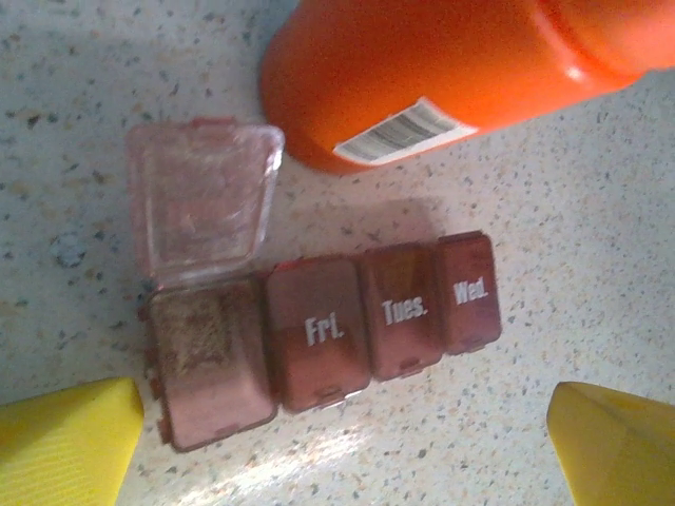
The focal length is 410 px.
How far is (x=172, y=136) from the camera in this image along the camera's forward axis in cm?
7.4

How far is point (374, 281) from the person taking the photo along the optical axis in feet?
0.397

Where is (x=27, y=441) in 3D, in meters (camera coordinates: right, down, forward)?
(-0.048, 0.029, 0.063)

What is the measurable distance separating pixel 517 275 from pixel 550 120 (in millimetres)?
81

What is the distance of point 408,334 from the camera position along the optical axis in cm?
12.6

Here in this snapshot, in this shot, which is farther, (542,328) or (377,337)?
(542,328)

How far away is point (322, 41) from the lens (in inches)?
3.62

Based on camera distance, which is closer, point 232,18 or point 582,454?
point 582,454

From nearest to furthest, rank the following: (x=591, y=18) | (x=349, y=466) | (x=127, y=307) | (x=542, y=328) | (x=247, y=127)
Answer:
1. (x=591, y=18)
2. (x=247, y=127)
3. (x=127, y=307)
4. (x=349, y=466)
5. (x=542, y=328)

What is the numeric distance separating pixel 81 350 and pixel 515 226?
0.171 metres

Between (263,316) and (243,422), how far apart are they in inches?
1.04

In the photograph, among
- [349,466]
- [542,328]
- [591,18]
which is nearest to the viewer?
[591,18]

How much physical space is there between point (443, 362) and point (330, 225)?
0.072 meters

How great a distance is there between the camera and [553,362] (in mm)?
197

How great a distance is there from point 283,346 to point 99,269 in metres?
0.051

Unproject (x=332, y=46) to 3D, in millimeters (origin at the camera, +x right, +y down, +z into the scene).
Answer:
(-1, -45, 89)

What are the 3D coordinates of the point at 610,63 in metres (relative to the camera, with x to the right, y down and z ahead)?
(0.041, -0.028, 0.060)

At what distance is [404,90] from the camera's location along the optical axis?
0.264 ft

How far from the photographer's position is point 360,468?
14.1 cm

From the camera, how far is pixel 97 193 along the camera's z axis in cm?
10.5

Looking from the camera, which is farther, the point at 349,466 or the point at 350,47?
the point at 349,466

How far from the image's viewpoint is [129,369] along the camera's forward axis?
10.8 centimetres

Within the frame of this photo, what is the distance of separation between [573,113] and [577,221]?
5.7 cm
